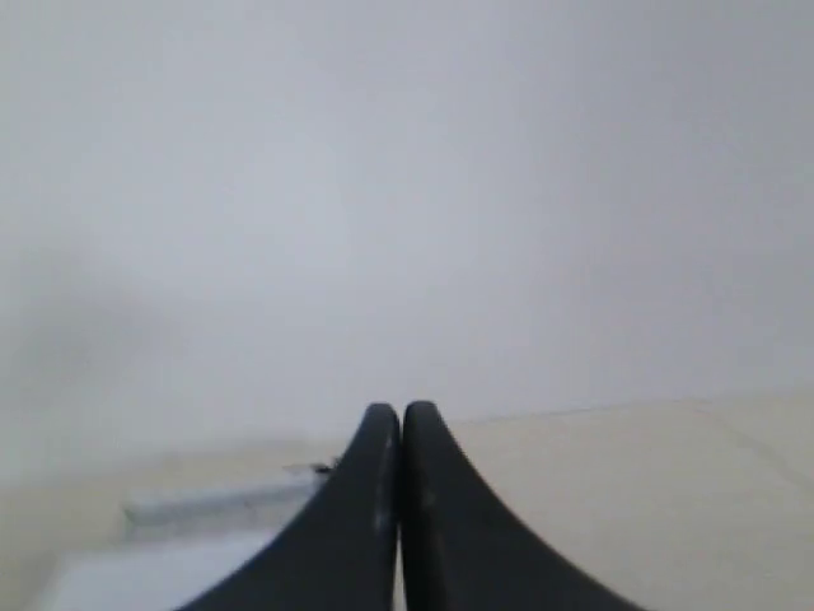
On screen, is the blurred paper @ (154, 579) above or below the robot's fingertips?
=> below
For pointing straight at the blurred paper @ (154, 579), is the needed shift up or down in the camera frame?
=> down
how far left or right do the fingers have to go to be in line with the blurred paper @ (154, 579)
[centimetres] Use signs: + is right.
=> -18
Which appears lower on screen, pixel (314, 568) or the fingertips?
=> pixel (314, 568)
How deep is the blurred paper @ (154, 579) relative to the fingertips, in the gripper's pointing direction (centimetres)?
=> 26
